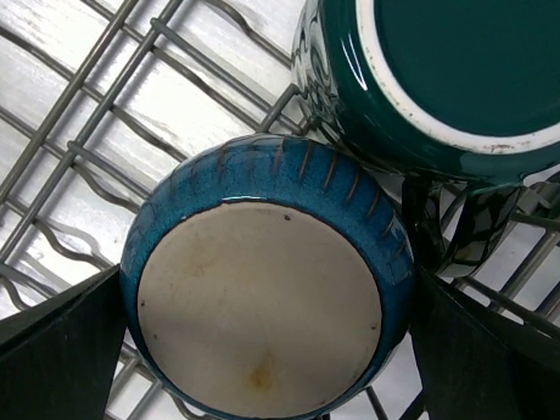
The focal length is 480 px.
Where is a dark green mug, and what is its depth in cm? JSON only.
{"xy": [463, 57], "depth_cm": 10.6}
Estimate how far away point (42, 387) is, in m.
0.093
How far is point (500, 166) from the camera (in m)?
0.110
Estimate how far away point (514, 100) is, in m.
0.107
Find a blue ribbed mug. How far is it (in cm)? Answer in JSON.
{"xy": [268, 262], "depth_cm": 11.2}
